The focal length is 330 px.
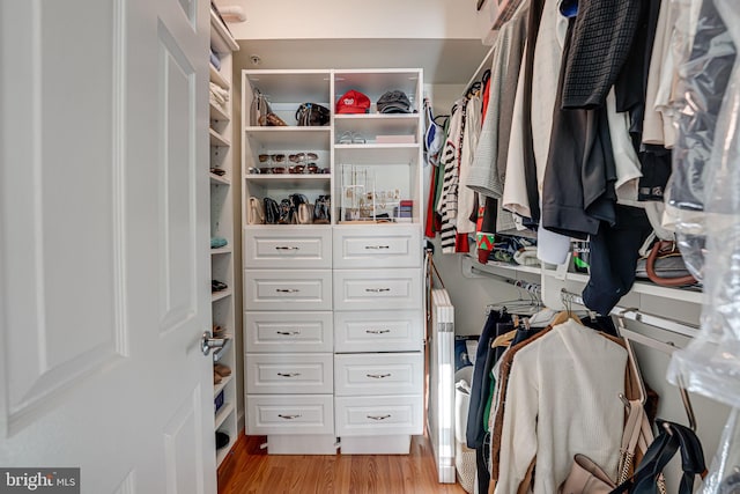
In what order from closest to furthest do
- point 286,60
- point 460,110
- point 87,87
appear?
point 87,87, point 460,110, point 286,60

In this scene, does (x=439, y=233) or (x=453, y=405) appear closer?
(x=453, y=405)

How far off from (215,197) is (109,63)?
1.33 meters

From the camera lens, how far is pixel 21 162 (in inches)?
13.1

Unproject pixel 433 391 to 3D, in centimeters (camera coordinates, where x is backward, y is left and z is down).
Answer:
(-177, -34, 78)

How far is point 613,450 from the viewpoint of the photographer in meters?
0.95

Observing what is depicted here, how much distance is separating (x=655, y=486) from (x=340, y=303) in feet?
4.23

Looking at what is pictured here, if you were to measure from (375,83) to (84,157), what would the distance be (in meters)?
1.74

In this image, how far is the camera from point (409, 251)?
5.64 feet

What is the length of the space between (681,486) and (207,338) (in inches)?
44.4

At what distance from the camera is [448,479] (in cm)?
158

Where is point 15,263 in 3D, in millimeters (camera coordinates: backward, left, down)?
(-329, 358, 16)

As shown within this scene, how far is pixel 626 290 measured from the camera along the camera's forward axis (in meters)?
0.75

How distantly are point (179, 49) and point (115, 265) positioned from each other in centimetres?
50

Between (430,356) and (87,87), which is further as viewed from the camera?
(430,356)

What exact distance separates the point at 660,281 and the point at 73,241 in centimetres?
96

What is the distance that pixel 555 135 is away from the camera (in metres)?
0.67

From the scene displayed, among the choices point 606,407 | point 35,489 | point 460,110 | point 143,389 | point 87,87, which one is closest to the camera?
point 35,489

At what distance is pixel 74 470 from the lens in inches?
15.4

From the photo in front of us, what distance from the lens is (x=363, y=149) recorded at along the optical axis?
179cm

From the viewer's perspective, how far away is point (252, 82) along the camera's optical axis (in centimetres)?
183

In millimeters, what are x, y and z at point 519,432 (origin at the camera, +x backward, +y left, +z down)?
(-990, -456, 563)
